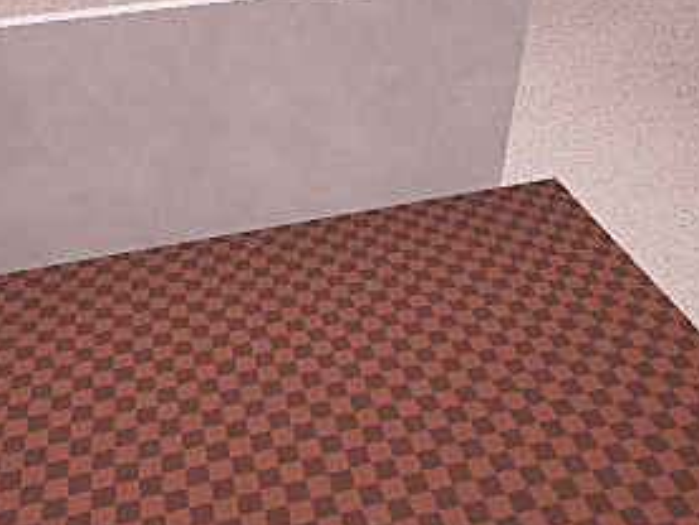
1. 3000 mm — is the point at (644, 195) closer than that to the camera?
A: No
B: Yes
B
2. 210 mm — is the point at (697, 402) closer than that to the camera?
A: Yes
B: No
B
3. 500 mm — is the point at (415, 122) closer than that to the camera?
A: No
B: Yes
A
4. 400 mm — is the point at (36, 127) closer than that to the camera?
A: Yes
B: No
B
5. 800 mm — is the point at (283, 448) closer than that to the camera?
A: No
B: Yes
B
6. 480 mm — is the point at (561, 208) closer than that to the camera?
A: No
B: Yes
A
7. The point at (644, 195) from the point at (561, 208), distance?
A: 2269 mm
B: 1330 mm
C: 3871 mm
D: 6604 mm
B
